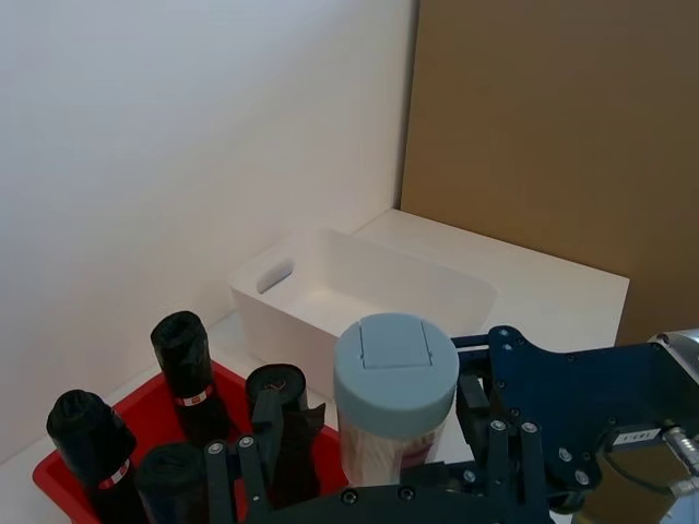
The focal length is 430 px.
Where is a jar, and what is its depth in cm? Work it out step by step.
Location: (397, 362)
Opposite edges: (335, 399), (452, 399)
Apparent span = 452 - 335 = 117 px
Actual span ≈ 4.3 cm
Distance from the camera = focal length * actual span / apparent span = 430 * 4.3 / 117 = 15.8 cm
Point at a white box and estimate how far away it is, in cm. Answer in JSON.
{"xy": [323, 278], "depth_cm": 68.5}
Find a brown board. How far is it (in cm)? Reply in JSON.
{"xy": [554, 122], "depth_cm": 73.1}
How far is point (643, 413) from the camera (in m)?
0.194
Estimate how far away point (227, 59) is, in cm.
50.6
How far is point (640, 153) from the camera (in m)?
0.680
